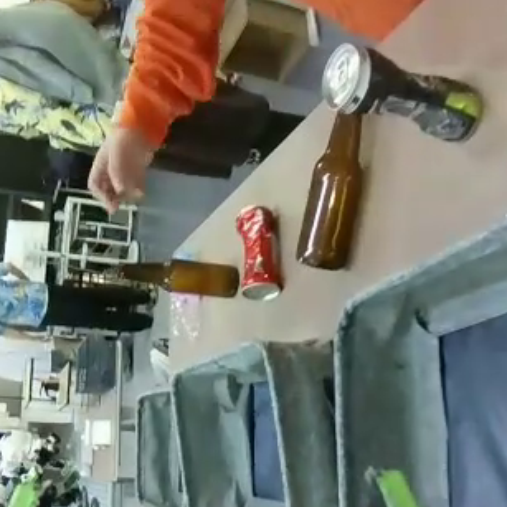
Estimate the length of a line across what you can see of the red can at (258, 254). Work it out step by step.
True size ≈ 12.8 cm
Opposite edges: (255, 205), (262, 299)
Apparent size = √((262 - 255)² + (299 - 205)²) = 94 px
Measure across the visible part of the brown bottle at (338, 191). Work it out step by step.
True size ≈ 5.3 cm
Opposite edges: (311, 185), (360, 196)
Apparent size = √((360 - 311)² + (196 - 185)²) = 50 px
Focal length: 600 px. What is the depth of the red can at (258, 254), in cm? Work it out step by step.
Depth = focal length × true size / apparent size = 600 × 12.8 / 94 = 81.7 cm
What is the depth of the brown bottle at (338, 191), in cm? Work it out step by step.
Depth = focal length × true size / apparent size = 600 × 5.3 / 50 = 63.6 cm
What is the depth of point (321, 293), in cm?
68.6
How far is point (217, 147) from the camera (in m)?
1.67
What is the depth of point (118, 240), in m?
5.36
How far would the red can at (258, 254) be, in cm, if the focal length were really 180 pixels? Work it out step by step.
Depth = focal length × true size / apparent size = 180 × 12.8 / 94 = 24.5 cm
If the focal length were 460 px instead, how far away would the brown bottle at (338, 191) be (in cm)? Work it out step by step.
Depth = focal length × true size / apparent size = 460 × 5.3 / 50 = 48.8 cm
